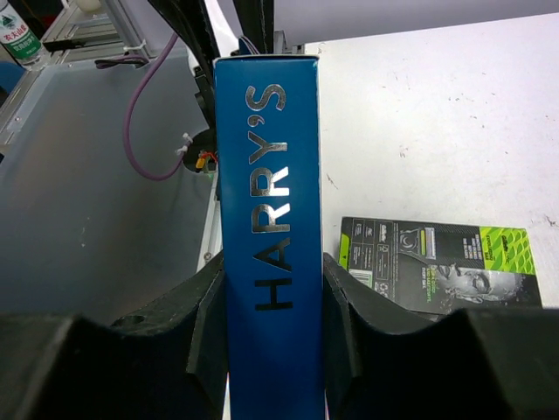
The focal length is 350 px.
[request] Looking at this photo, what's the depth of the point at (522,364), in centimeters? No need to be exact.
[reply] It's 3 centimeters away.
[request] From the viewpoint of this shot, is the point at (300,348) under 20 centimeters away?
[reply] Yes.
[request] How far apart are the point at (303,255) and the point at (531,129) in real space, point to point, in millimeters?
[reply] Roughly 498 millimeters in a straight line.
